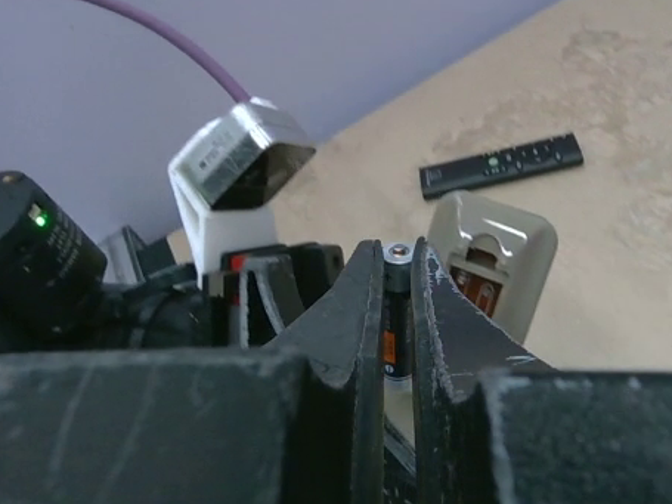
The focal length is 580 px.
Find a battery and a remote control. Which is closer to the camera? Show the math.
Battery: pixel (398, 256), depth ≈ 13.3 cm
Remote control: pixel (559, 152), depth ≈ 53.2 cm
Compare the depths: 13.3 < 53.2
Closer to the camera: battery
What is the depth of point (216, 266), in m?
0.235
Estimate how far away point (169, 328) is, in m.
0.246
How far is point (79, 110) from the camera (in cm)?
54.5
